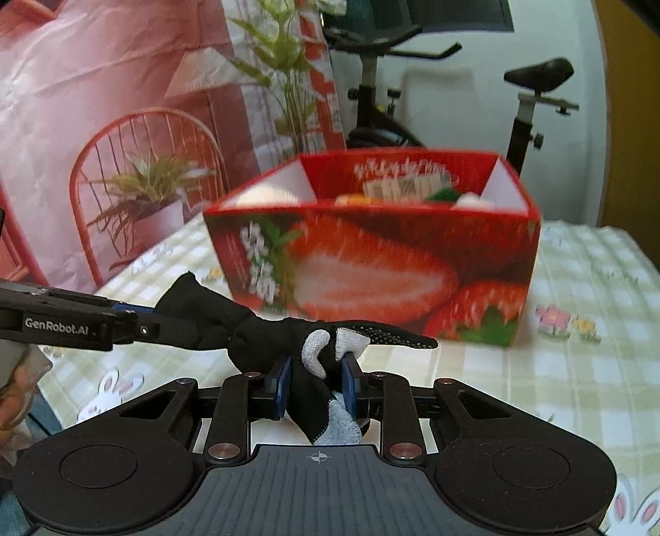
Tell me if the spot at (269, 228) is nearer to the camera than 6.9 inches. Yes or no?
no
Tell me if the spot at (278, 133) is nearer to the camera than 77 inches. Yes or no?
yes
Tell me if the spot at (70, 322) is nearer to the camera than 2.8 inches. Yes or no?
no
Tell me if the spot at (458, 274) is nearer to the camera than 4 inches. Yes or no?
no
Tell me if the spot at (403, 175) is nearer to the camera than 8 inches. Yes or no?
no
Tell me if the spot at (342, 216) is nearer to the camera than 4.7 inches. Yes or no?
no
